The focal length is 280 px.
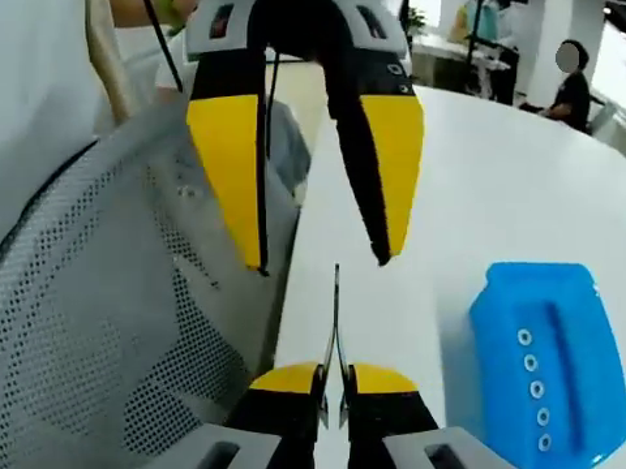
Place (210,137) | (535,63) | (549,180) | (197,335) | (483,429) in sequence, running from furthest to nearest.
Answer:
1. (535,63)
2. (549,180)
3. (197,335)
4. (483,429)
5. (210,137)

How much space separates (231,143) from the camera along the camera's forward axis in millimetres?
64

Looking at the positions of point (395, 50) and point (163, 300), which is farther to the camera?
point (163, 300)

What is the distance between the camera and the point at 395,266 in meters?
0.233

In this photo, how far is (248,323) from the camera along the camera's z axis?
0.718 feet

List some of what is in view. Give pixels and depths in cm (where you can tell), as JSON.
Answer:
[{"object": "white table", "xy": [472, 184], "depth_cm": 31.5}, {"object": "blue container", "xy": [590, 352]}, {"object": "person", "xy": [570, 94]}, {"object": "tweezers", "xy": [335, 306]}]

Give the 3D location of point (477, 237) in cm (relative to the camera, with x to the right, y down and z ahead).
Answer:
(17.2, 0.4, 25.2)

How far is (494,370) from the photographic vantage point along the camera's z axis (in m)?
0.140

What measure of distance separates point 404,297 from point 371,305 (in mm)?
30

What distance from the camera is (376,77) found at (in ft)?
0.253

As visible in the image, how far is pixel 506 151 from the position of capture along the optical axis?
0.387 meters

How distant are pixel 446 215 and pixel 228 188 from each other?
26.8cm

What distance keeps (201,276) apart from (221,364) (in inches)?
2.81

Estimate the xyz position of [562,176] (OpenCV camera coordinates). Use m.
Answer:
(0.459, -0.106, 0.344)

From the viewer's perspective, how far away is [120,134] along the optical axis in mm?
140

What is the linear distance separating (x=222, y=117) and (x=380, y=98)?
4.7 cm

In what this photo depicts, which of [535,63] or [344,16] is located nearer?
[344,16]

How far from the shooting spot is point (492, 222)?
0.268 meters
